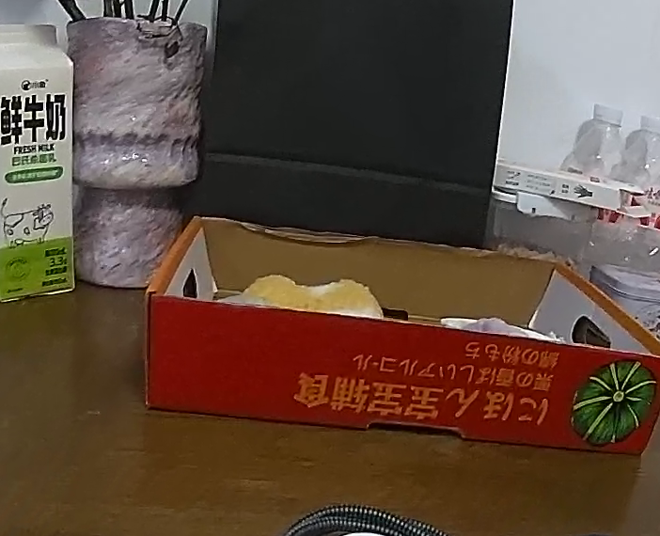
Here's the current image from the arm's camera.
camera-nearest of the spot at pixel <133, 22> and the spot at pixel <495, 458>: the spot at pixel <495, 458>
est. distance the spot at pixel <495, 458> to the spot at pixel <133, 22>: 16.9 in
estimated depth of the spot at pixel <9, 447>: 13.2 in
